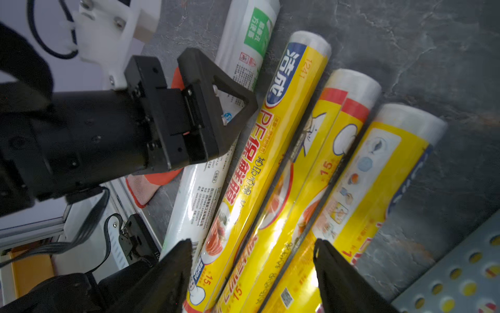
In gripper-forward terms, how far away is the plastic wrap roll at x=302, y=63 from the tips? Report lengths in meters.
Around 0.095m to go.
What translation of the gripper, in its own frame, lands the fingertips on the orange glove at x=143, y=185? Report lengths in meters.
Move the gripper 0.187m to the left, 0.089m down and 0.179m forward.
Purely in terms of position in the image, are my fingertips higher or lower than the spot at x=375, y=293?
In the image, the fingertips appear higher than the spot at x=375, y=293.
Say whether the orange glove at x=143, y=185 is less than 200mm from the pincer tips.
No
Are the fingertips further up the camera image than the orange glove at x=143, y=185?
No.
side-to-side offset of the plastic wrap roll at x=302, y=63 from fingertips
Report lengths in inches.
Something like 1.5in to the right.
